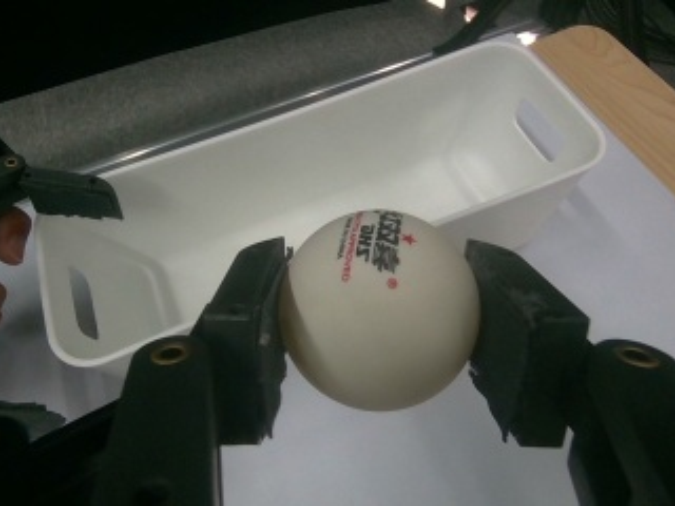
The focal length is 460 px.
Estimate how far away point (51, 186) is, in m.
0.203
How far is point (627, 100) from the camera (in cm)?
38.9
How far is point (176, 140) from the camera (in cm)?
125.7
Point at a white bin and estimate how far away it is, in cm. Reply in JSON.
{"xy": [460, 142], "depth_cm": 33.2}
